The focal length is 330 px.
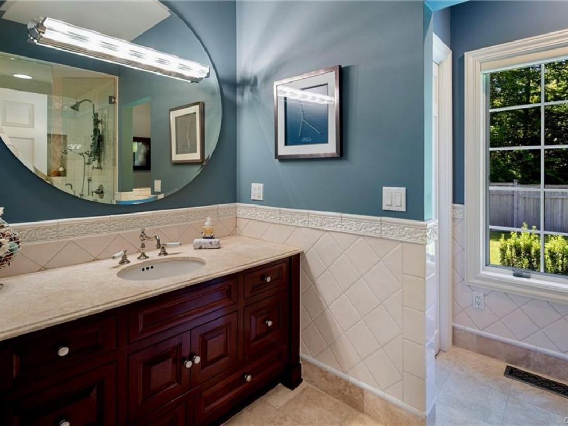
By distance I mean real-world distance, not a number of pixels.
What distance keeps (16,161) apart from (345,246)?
1.59m

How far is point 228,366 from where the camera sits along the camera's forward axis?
159cm

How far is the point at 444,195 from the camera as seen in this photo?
2.29 metres

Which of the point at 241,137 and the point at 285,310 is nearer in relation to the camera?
the point at 285,310

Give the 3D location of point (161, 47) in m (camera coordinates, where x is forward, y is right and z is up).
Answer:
(1.91, -0.71, 0.95)

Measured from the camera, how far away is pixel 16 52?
1.45m

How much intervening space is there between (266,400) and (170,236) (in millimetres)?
1092

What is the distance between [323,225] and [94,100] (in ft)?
4.44

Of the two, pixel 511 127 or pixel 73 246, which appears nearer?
pixel 73 246

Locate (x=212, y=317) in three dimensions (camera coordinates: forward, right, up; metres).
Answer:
(1.51, -0.33, -0.48)

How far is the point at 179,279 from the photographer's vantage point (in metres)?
1.38

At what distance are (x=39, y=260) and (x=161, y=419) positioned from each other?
89cm

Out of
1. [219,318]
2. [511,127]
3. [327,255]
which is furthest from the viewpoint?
[511,127]

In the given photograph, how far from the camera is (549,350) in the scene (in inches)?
79.0

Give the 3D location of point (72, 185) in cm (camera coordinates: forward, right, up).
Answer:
(163, -103, 13)

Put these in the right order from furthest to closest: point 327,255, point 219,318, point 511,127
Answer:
point 511,127, point 327,255, point 219,318

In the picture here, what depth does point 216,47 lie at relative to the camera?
2.21m

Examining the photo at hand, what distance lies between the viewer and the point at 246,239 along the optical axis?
2211 mm

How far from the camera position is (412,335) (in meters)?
1.54

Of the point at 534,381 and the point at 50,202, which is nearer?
the point at 50,202

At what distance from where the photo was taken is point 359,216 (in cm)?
170

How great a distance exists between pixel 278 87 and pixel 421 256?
50.9 inches

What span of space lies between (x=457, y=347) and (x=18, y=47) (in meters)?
3.12
